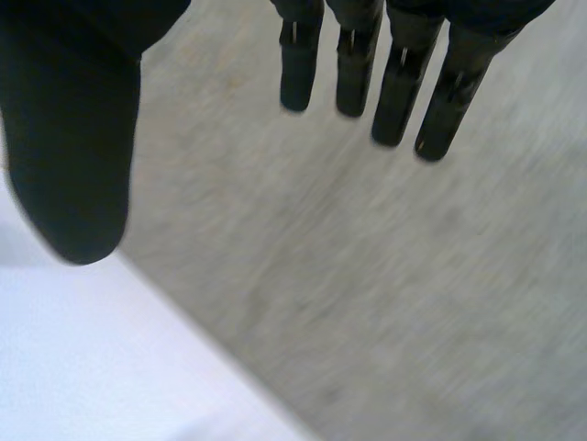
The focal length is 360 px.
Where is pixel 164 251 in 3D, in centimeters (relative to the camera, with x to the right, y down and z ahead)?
(-23.7, 6.4, 68.0)

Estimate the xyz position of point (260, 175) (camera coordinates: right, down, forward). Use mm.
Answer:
(-52, -74, 644)

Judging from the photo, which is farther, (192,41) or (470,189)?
(192,41)

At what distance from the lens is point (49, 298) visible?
0.456 m

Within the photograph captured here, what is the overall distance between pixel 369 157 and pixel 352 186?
0.176 ft

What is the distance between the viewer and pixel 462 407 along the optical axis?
19.49 inches

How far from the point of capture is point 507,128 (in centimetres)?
53.1

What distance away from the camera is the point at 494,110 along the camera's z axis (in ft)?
1.775

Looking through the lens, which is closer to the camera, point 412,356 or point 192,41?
point 412,356

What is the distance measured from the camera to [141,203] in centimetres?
71.4

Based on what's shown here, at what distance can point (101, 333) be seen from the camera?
0.460 m

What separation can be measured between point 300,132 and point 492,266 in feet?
1.211

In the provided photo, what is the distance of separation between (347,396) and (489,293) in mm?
256

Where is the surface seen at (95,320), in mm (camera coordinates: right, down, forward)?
(-258, 136, 476)

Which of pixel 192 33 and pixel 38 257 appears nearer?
pixel 38 257

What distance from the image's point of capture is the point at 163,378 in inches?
18.03

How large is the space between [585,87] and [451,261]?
0.308 metres

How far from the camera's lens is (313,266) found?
590mm

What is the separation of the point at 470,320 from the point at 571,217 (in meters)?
0.196

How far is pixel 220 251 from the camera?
646mm

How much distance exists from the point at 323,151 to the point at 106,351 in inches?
17.00
